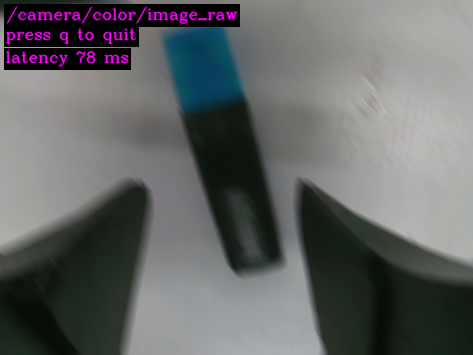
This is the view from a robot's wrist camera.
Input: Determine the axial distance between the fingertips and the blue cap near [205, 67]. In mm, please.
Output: 39
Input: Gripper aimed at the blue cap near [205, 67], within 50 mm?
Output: yes
